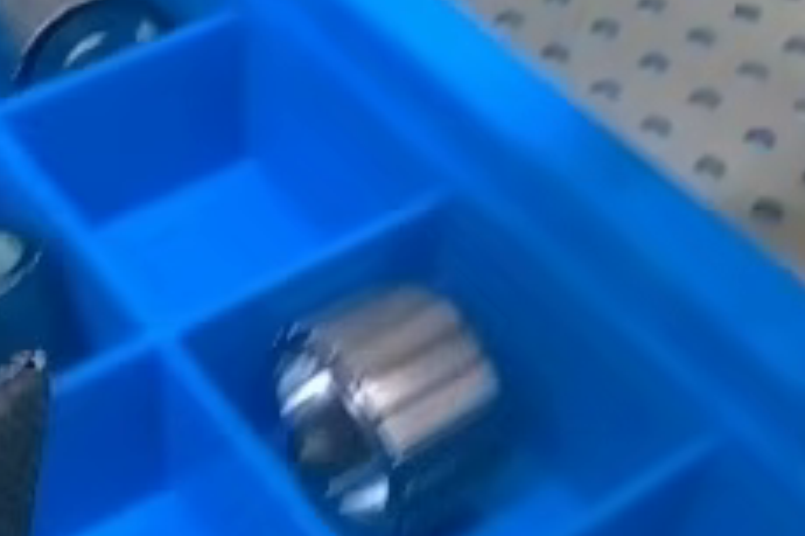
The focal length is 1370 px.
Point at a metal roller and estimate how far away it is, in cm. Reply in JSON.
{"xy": [383, 380], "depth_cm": 18.9}
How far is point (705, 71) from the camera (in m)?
0.29
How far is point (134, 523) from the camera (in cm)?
20.7
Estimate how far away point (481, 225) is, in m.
0.20
